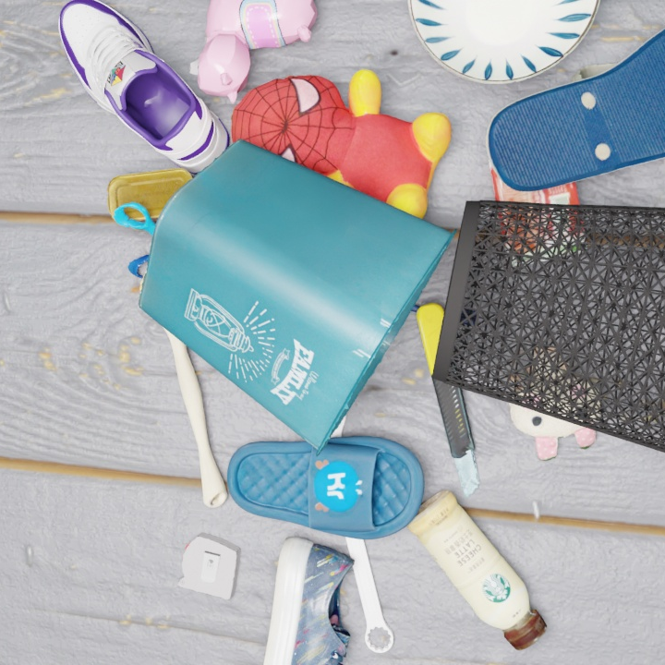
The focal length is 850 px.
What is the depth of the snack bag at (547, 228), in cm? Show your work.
Edges: (490, 165), (577, 248)
True span across the line of sight: about 11.8 cm
Apparent span = sqrt((577 - 490)^2 + (248 - 165)^2) = 120 px
Distance = focal length * true span / apparent span = 850 * 11.8 / 120 = 83.6 cm
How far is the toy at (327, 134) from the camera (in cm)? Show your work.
Edges: (236, 105), (431, 185)
True span across the line of sight: about 21.1 cm
Apparent span = sqrt((431 - 236)^2 + (185 - 105)^2) = 211 px
Distance = focal length * true span / apparent span = 850 * 21.1 / 211 = 85.0 cm
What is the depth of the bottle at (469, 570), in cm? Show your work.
Edges: (423, 502), (534, 641)
True span across the line of sight: about 17.6 cm
Apparent span = sqrt((534 - 423)^2 + (641 - 502)^2) = 178 px
Distance = focal length * true span / apparent span = 850 * 17.6 / 178 = 84.0 cm
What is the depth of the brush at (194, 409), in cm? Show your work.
Edges: (179, 339), (216, 508)
True span across the line of sight: about 18.3 cm
Apparent span = sqrt((216 - 179)^2 + (508 - 339)^2) = 173 px
Distance = focal length * true span / apparent span = 850 * 18.3 / 173 = 89.9 cm
